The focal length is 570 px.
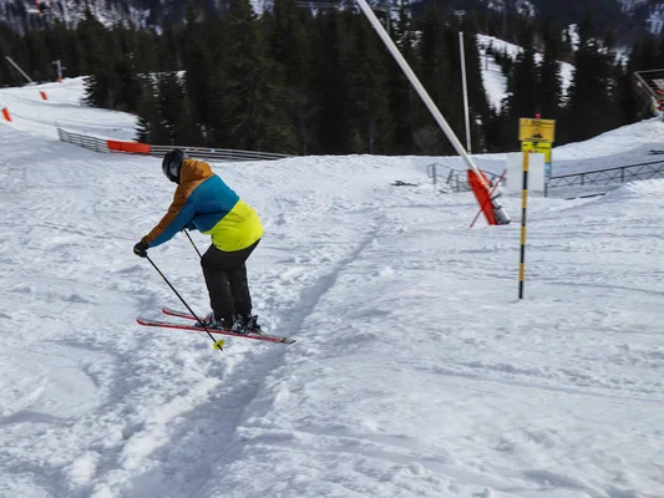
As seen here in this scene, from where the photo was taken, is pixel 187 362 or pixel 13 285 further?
pixel 13 285

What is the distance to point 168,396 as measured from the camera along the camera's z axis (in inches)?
204

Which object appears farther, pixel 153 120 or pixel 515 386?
pixel 153 120

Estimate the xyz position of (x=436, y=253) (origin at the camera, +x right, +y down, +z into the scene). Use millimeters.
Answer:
(1691, 71, 9252)

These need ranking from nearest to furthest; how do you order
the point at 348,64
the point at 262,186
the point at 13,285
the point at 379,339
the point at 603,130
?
the point at 379,339 < the point at 13,285 < the point at 262,186 < the point at 348,64 < the point at 603,130

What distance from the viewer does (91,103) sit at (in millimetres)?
59020

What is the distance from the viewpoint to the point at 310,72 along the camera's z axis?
5116 cm

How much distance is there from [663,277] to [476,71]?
63822 millimetres

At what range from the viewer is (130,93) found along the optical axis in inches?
2440

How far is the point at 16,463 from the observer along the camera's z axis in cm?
442

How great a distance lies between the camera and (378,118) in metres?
47.1

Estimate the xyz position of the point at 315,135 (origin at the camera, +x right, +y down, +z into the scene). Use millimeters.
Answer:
(-1437, -10125, 50912)

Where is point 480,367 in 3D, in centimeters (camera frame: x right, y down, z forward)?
(126, 101, 486)

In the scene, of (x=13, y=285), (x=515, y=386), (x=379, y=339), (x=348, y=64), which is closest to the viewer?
(x=515, y=386)

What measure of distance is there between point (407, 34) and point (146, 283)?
48932 millimetres

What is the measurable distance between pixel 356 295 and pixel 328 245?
3567mm

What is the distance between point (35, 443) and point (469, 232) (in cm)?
795

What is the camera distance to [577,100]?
60852 mm

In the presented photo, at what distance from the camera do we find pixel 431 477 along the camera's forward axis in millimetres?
3381

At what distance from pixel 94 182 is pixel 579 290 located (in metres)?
16.6

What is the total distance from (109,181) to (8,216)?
4.16 metres

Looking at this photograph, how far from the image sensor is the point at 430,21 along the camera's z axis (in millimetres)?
61903
